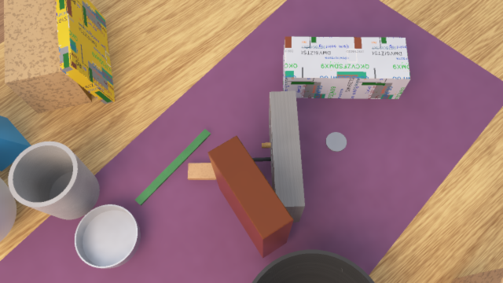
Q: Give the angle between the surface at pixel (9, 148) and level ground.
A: ~90°
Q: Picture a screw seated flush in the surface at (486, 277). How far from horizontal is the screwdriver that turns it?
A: ~0°
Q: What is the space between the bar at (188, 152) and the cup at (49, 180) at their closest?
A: ~44 mm
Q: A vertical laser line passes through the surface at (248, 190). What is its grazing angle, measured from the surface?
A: ~90°
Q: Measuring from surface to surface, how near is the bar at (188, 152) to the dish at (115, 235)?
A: ~15 mm
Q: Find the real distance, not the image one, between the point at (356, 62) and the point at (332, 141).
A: ~97 mm
